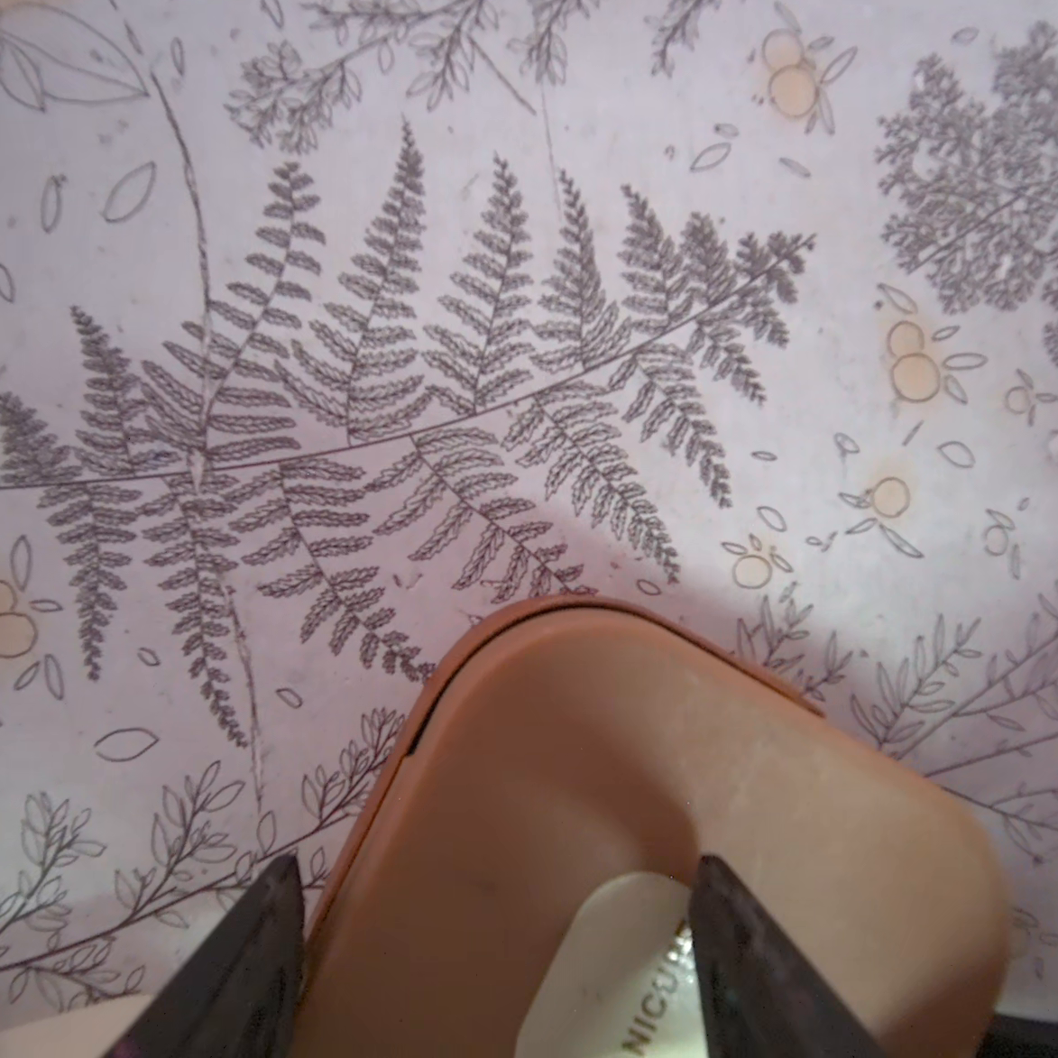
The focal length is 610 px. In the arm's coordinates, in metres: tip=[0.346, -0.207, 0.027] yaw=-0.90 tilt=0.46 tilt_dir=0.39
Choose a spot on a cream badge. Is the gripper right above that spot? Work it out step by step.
Cream badge: pixel (626, 923)
Spot straight below the gripper: (495, 823)
Error right in the image ≈ 0.016 m
Error up in the image ≈ -0.001 m
Image right, in the arm's axes = (cos(yaw), sin(yaw)) = (cos(-0.90), sin(-0.90)) = (0.622, -0.783)
Image up, in the arm's axes = (-sin(yaw), cos(yaw)) = (0.783, 0.622)
Move = error right × image right + error up × image up = 0.016 × (0.622, -0.783) + (-0.001) × (0.783, 0.622) = (0.009, -0.013) m
New position = tip + move = (0.346, -0.207) + (0.009, -0.013) = (0.355, -0.220) m
Distance to move = √(0.009² + (-0.013)²) = 0.016 m
Lined up (within 0.02 m)? 0.016 < 0.02, so yes
